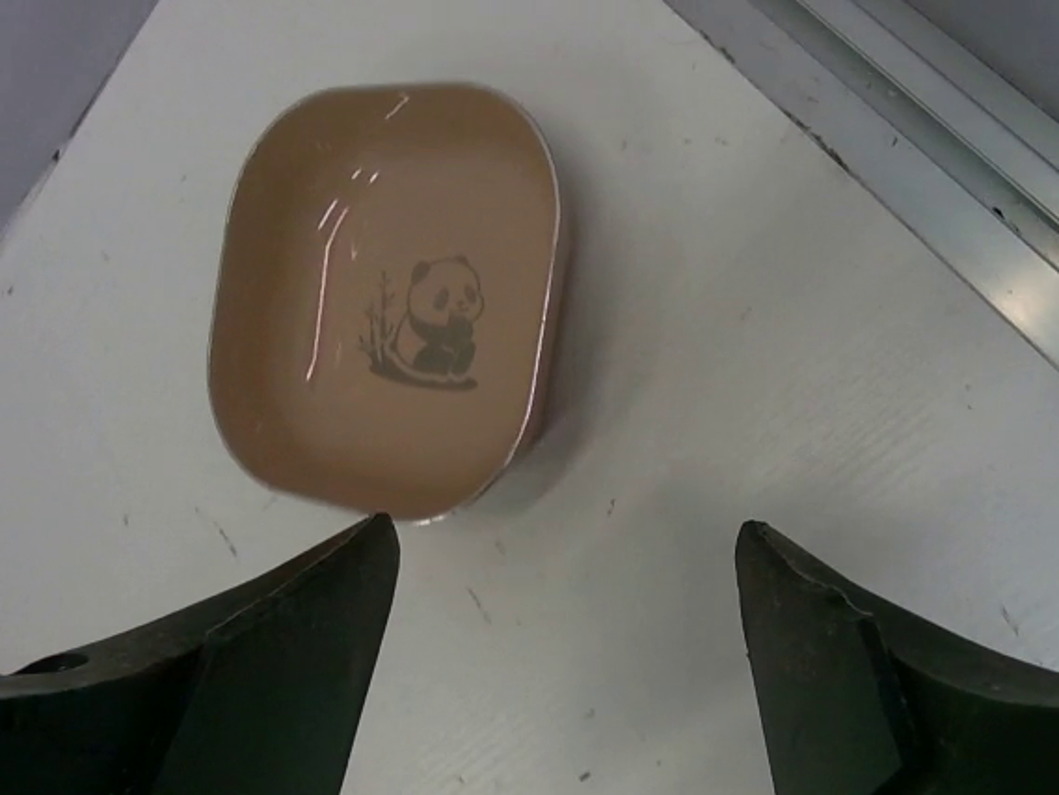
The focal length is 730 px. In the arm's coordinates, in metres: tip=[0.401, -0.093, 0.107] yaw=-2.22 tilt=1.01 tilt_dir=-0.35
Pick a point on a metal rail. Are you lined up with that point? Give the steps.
Metal rail: at (1005, 170)
Spot straight below the gripper: (700, 526)
Offset right in the picture ~ 0.089 m
Offset up in the picture ~ 0.105 m
Picture right, in the arm's axes = (cos(yaw), sin(yaw)) = (cos(-2.22), sin(-2.22)) = (-0.605, -0.797)
Picture up, in the arm's axes = (-sin(yaw), cos(yaw)) = (0.797, -0.605)
Move = offset right * picture right + offset up * picture up = 0.089 * (-0.605, -0.797) + 0.105 * (0.797, -0.605) = (0.030, -0.134) m
New position = tip + move = (0.401, -0.093) + (0.030, -0.134) = (0.431, -0.227) m
Distance to move = sqrt(0.030**2 + (-0.134)**2) = 0.137 m
Lined up (within 0.02 m)? 0.137 >= 0.02, so no
